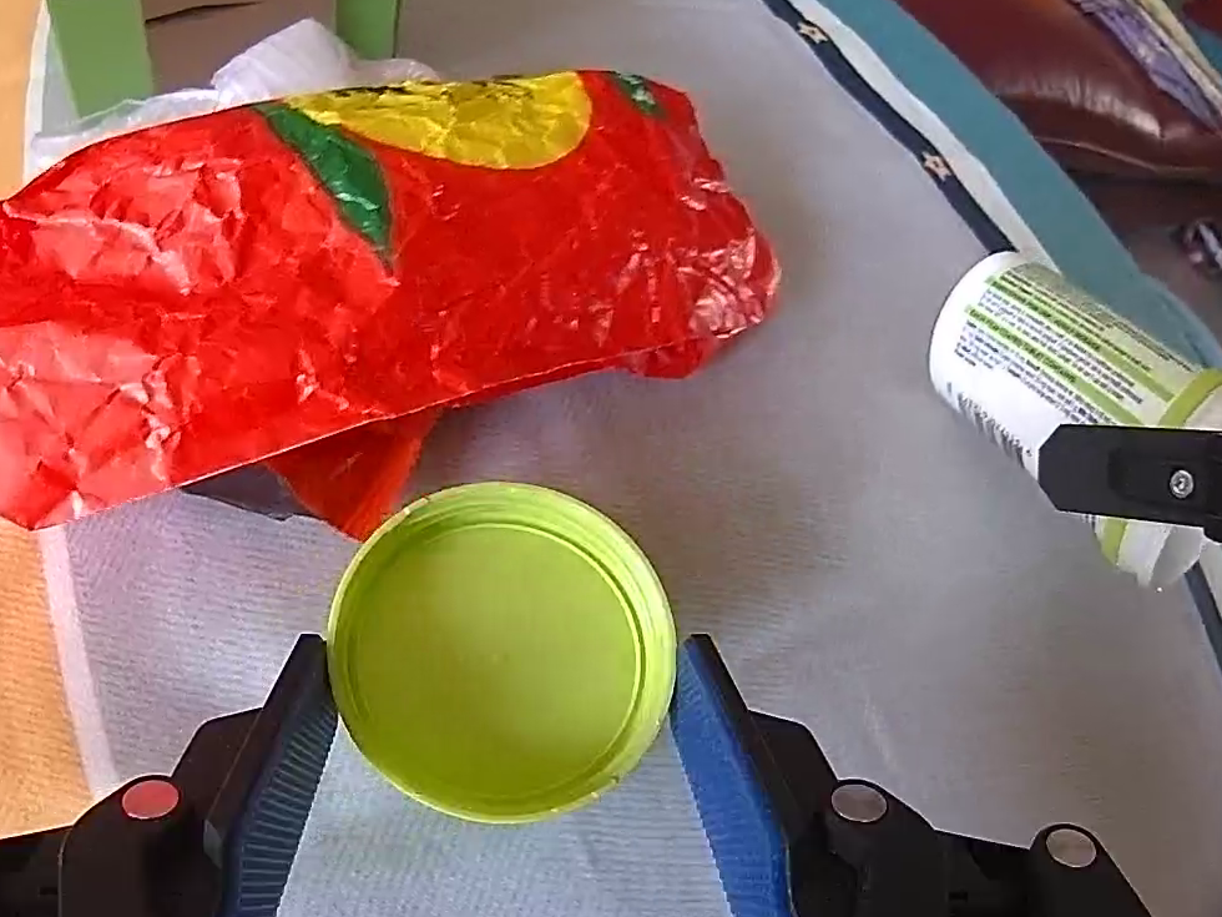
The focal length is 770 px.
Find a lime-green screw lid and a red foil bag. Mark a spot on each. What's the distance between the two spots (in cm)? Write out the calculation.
Lime-green screw lid: at (496, 625), depth: about 12.8 cm
Red foil bag: at (288, 282), depth: about 12.5 cm
Gap in the image plane: about 6.8 cm
Depth gap = 12.8 - 12.5 = 0.3 cm
Straight-line distance = sqrt(gap in the image plane^2 + depth gap^2) = sqrt(6.8^2 + 0.3^2) = 6.8 cm
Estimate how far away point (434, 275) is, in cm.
13.1
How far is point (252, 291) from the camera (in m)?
0.123
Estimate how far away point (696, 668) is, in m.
0.108
